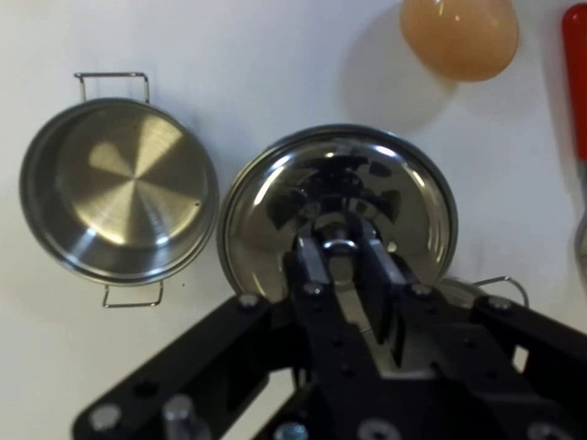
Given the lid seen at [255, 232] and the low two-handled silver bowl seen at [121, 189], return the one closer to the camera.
The lid, by the look of it.
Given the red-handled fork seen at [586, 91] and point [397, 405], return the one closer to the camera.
Point [397, 405], by the look of it.
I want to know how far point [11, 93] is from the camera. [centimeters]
Close to 23 centimeters.
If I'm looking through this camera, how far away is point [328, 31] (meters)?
Roughly 0.24 meters.
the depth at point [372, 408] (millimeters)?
79 millimeters from the camera.
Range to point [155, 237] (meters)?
Somewhere near 0.25 meters.
